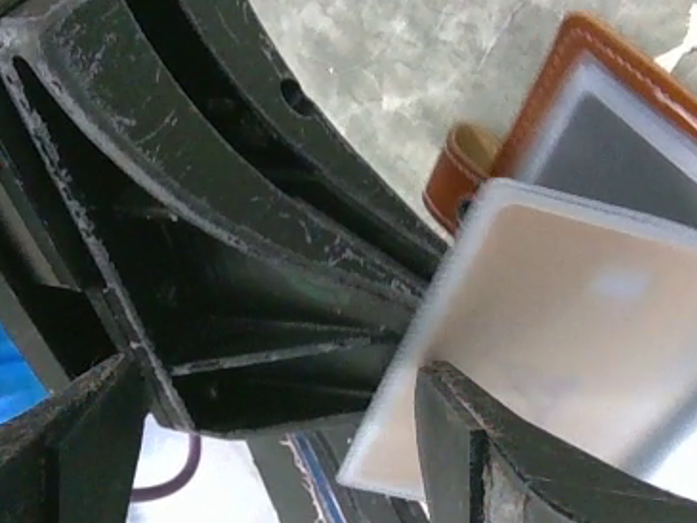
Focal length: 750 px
How far away from the viewer does the lifted leaf @ 579,325 sit in cm? Answer: Looking through the camera, the lifted leaf @ 579,325 is about 13.9 centimetres away.
Compared with point 14,483, is point 675,228 farther from the camera? Answer: Yes
Depth reading at point 463,92 in cm? Answer: From the viewpoint of this photo, point 463,92 is 21.9 centimetres away.
What's the camera depth reading for point 126,256 in cm? Answer: Looking through the camera, point 126,256 is about 13.9 centimetres away.
